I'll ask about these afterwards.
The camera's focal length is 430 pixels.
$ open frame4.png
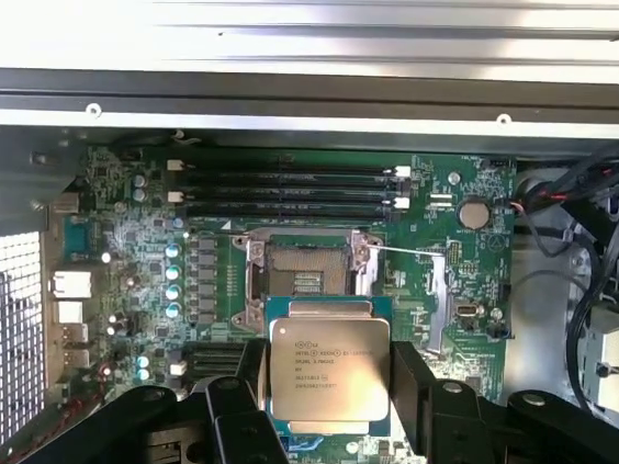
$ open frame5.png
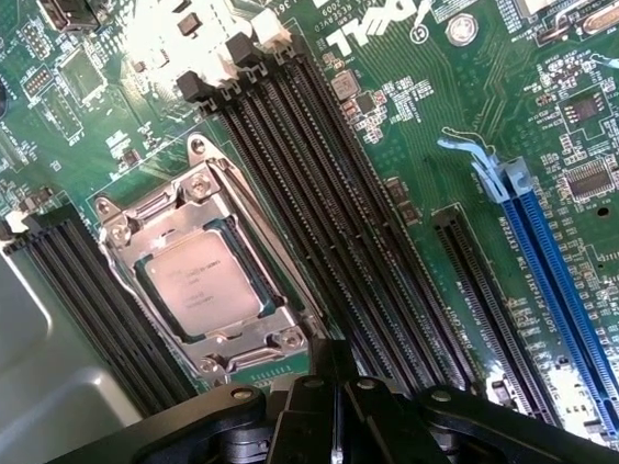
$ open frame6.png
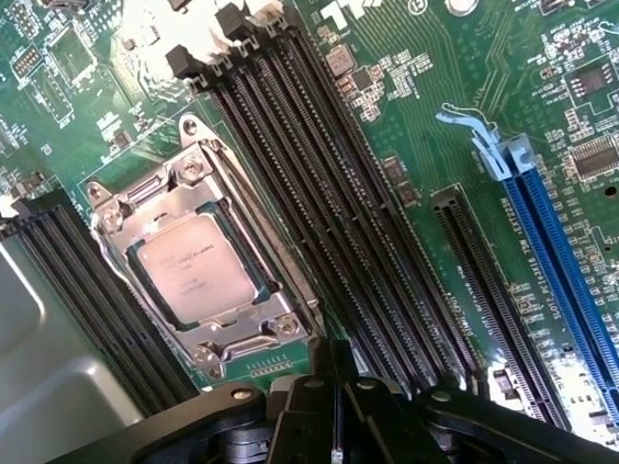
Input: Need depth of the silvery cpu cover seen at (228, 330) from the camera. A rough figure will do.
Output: About 173 mm from the camera.
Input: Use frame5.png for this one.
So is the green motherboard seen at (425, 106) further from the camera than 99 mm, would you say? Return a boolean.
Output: True
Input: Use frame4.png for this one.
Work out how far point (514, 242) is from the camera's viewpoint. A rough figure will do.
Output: Looks like 320 mm.
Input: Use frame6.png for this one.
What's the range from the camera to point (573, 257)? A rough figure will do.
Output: I'd estimate 124 mm.
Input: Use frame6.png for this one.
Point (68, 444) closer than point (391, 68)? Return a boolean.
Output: False
